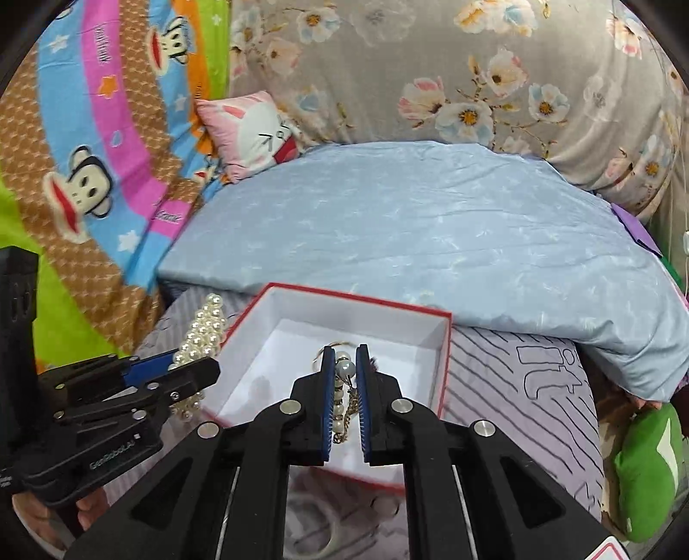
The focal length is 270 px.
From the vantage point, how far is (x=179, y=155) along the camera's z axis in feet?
2.026

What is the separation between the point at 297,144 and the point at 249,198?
1.614 ft

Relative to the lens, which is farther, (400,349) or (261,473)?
(400,349)

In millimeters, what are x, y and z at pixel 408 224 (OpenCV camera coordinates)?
(117, -121, 477)

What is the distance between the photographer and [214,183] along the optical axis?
732 millimetres

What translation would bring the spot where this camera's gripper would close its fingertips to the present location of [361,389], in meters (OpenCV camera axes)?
(0.005, -0.001, -0.038)

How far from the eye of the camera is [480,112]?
0.707m

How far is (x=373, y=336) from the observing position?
1.082ft

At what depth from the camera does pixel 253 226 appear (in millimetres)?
531

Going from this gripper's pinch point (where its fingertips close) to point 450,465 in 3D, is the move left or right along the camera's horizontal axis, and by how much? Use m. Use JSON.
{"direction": "right", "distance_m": 0.025}

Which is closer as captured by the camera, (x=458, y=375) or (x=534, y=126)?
(x=458, y=375)

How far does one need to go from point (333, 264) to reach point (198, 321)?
26.1cm

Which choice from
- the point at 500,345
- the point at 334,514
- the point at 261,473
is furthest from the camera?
the point at 500,345

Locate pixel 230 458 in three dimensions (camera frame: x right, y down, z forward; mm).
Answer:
(-34, 49, 61)

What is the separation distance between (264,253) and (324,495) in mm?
381

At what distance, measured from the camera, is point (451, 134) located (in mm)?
823

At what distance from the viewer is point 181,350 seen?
14.7 centimetres

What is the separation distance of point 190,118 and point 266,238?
617 millimetres

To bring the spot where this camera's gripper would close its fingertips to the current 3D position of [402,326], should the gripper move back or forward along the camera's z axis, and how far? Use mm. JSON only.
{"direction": "forward", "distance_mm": 174}

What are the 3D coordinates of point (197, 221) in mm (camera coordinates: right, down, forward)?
(-384, -177, 600)

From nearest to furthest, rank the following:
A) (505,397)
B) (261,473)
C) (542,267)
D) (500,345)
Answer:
(261,473) → (505,397) → (500,345) → (542,267)

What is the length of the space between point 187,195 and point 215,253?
0.932 ft

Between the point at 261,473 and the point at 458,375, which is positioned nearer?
the point at 261,473

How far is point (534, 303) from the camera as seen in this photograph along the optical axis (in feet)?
0.999

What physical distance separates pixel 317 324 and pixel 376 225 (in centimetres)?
22.9

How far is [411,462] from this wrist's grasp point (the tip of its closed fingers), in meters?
0.076

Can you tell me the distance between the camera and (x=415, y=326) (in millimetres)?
296
